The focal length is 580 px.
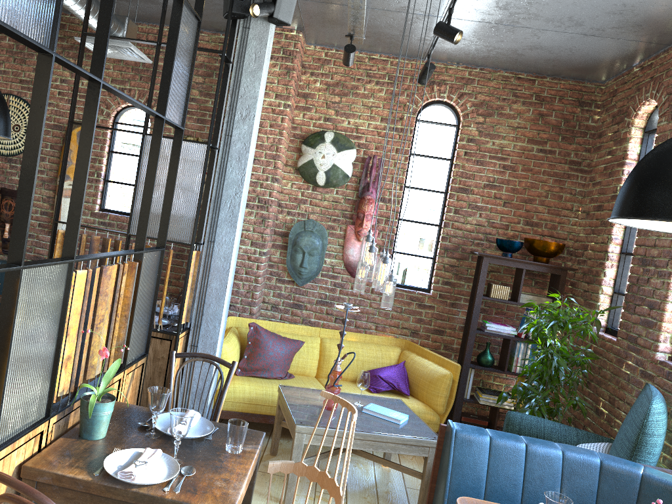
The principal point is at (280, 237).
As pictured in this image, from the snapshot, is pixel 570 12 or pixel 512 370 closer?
pixel 570 12

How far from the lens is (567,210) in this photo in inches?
203

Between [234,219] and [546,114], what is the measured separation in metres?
3.09

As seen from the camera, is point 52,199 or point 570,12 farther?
point 52,199

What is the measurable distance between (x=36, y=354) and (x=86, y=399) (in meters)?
0.36

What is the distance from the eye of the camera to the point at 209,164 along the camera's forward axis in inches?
157

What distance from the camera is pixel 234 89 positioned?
13.0 feet

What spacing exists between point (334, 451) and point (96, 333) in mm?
1951

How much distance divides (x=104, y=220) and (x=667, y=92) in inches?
188

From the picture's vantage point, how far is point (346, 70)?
5355mm

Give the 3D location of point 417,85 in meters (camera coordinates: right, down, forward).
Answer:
(1.25, -1.39, 5.30)

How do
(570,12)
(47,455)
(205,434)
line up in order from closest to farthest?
1. (47,455)
2. (205,434)
3. (570,12)

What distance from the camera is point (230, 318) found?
5033 mm

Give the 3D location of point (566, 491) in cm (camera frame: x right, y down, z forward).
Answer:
(135, 120, 272)

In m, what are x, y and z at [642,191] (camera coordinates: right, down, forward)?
(0.99, -0.13, 1.58)

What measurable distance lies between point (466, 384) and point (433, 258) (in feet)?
3.79

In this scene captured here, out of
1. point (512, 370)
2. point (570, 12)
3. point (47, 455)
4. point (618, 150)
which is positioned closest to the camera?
point (47, 455)

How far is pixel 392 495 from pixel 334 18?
11.7 ft

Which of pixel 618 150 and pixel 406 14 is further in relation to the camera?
pixel 618 150

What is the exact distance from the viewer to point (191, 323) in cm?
402

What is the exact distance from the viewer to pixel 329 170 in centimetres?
527

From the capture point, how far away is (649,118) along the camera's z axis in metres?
4.38

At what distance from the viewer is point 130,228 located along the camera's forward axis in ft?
12.5
